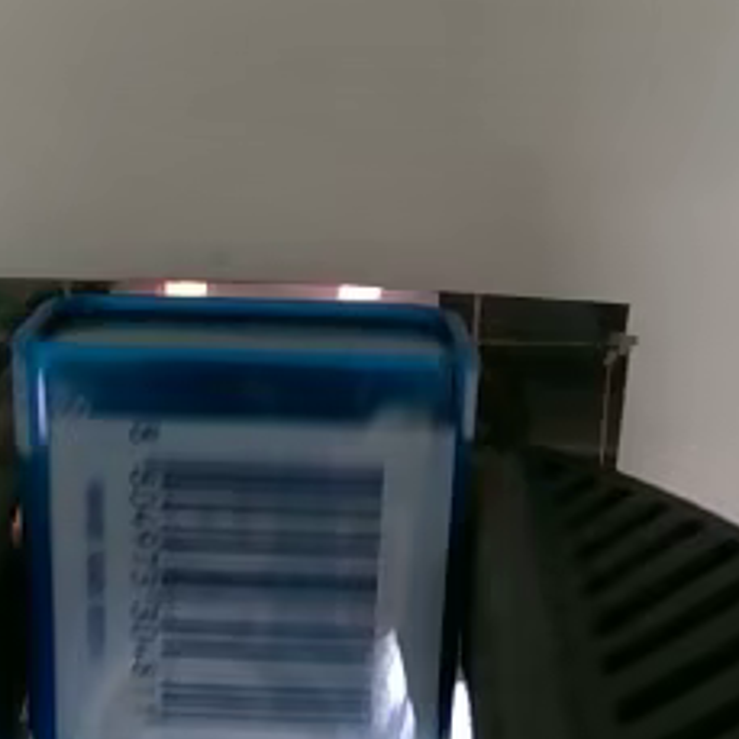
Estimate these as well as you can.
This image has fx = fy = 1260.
object width the barcode	0.019 meters
estimated 3D distance, the barcode at 266,546 to the blue box at 240,466	0.008 meters
